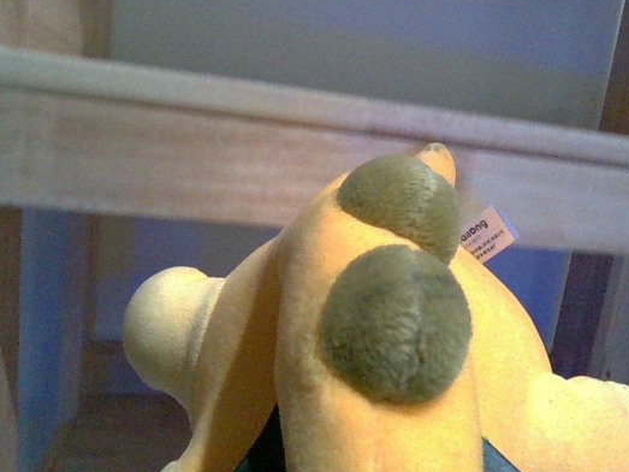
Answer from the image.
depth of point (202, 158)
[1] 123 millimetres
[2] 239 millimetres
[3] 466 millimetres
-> 2
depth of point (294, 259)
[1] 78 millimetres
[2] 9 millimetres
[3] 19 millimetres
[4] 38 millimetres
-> 1
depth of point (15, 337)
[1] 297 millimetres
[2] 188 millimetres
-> 1
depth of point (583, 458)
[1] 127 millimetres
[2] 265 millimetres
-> 1
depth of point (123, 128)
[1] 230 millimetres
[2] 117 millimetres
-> 1
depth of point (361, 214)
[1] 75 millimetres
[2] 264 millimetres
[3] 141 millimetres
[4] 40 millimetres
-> 1
